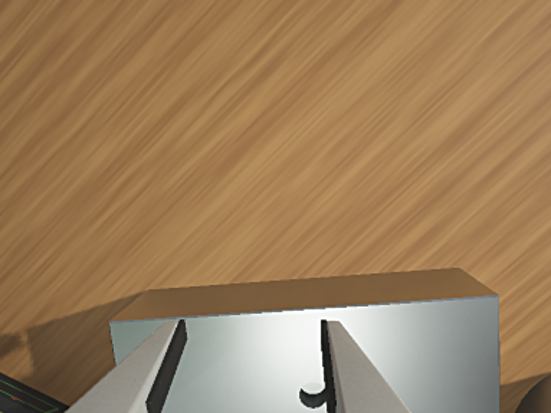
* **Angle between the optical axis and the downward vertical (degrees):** 8
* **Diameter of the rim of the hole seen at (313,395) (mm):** 9
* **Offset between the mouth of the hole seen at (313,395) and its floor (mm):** 8
